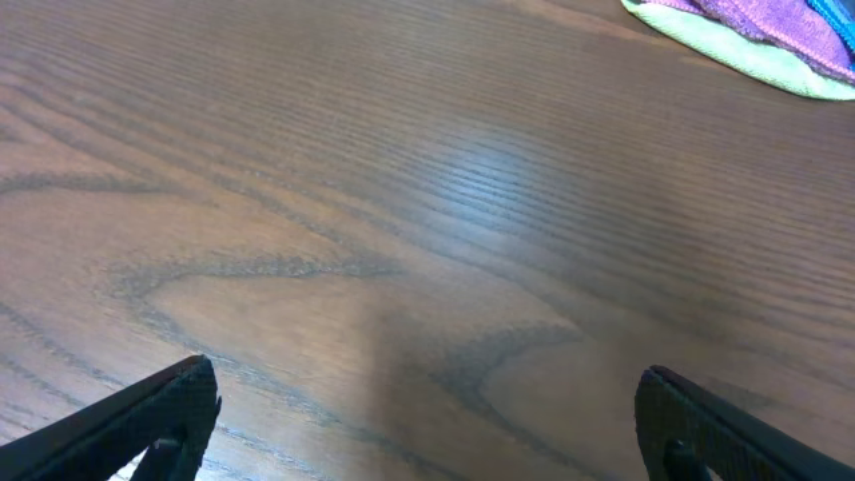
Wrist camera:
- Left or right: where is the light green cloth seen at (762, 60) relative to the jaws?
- Right
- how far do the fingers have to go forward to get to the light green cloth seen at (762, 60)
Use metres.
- 0.186 metres
